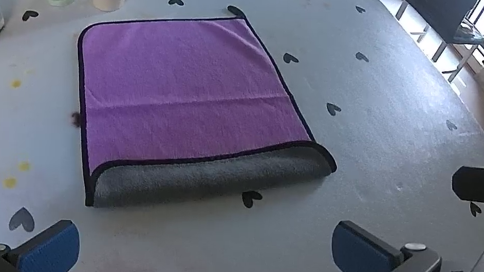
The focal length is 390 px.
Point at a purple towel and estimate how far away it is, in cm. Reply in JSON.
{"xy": [187, 106], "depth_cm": 50.2}
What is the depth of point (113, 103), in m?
0.481
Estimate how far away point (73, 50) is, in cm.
53.7
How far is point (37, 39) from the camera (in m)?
0.539
